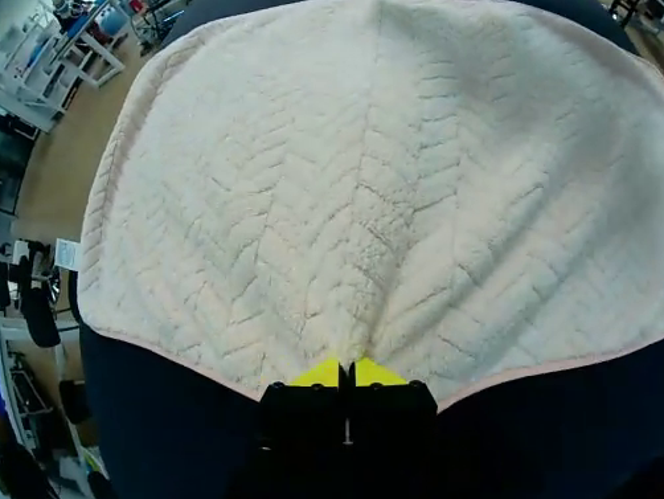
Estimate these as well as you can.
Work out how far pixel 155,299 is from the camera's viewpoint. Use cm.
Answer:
Approx. 17.0 centimetres
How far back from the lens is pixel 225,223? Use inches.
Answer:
Approx. 6.7 inches
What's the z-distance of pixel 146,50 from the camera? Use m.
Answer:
Approx. 1.556 metres
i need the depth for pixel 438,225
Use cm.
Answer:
Approx. 12.6 centimetres
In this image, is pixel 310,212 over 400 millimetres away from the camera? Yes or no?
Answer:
No
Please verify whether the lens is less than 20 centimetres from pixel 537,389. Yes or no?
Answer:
Yes
